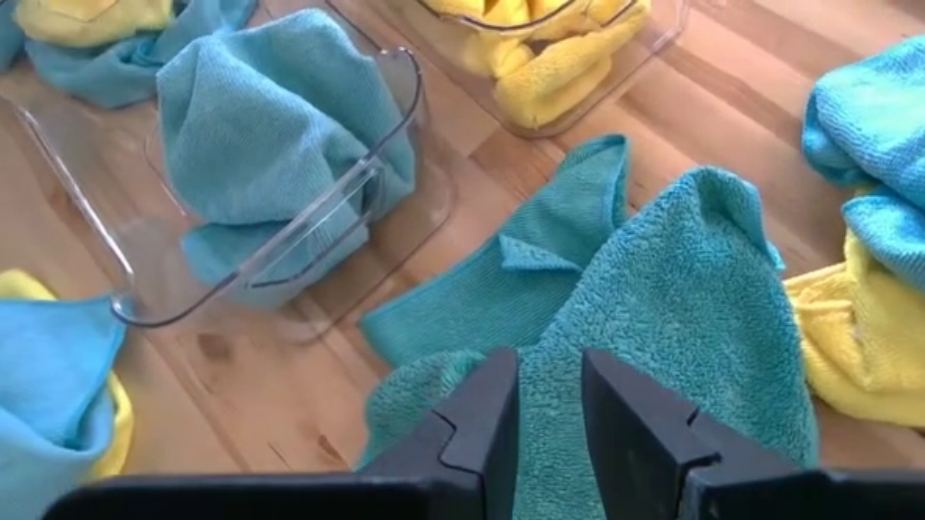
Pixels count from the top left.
Measure the gap from the fingertips to the large teal towel at (672, 327). -> It's 0.163 meters.
